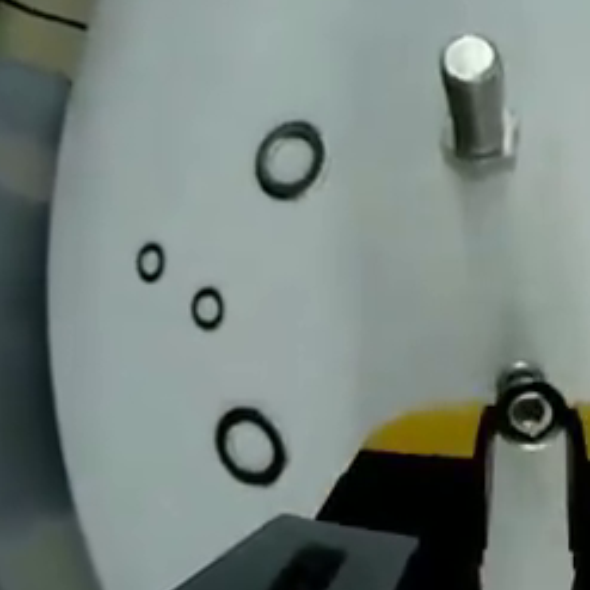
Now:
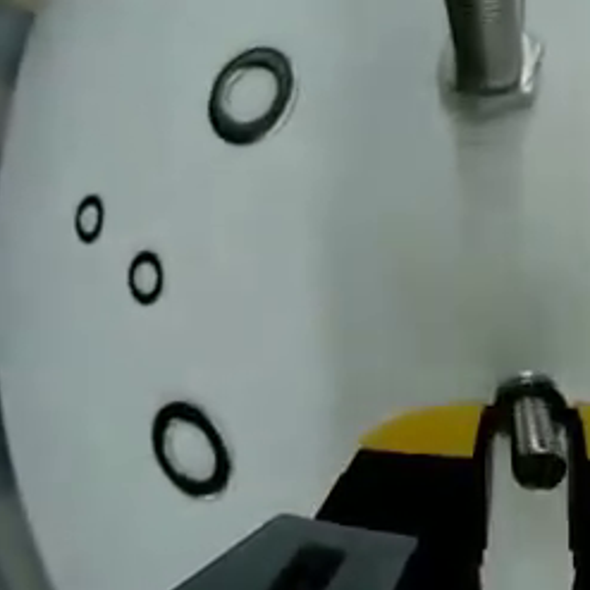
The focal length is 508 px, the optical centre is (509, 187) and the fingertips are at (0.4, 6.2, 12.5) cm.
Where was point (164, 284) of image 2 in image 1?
[225, 314]
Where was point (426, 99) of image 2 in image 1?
[432, 160]
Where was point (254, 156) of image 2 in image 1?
[297, 209]
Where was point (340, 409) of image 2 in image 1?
[363, 408]
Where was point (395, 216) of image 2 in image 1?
[413, 253]
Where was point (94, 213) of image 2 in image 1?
[155, 257]
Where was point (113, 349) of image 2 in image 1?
[178, 369]
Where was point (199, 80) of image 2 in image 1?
[244, 148]
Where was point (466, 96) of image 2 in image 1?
[463, 159]
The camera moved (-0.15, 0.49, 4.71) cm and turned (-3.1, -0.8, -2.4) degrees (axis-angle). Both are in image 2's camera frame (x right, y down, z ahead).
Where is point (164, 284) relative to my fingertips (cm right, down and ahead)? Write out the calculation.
Match in image 1: (225, 314)
Lens distortion: too large to triangulate
Depth ≈ 14.1 cm
Right of the camera ≈ -11.7 cm
Down from the camera ≈ 3.3 cm
From the fingertips = (right, down, depth) - fingertips = (-11.7, 3.3, 14.1) - (0.4, 6.2, 12.5) = (-12.1, -2.9, 1.6) cm
Between the fingers? no
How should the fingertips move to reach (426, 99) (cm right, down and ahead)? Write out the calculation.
Match in image 1: (432, 160)
Lens distortion: too large to triangulate
Depth ≈ 15.4 cm
Right of the camera = (x - centre x) × depth / focal length = (426 - 509) × 15.4 / 508 = -2.5 cm
Down from the camera = (y - centre y) × depth / focal length = (99 - 187) × 15.4 / 508 = -2.7 cm
From the fingertips = (right, down, depth) - fingertips = (-2.5, -2.7, 15.4) - (0.4, 6.2, 12.5) = (-2.9, -8.9, 2.9) cm
Between the fingers? no
